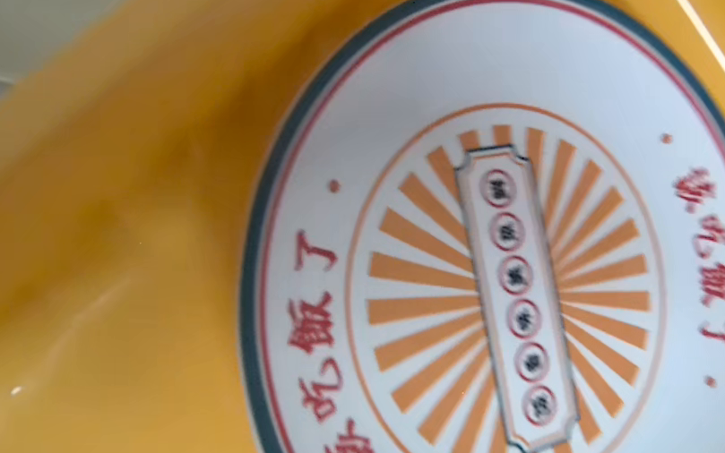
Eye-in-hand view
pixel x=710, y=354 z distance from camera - 18.9cm
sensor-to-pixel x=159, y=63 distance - 11.4cm
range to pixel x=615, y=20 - 18.5cm
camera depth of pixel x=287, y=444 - 15.1cm
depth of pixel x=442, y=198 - 17.4cm
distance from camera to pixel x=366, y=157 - 16.7cm
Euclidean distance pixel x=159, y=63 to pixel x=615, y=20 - 14.0cm
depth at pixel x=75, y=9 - 17.0cm
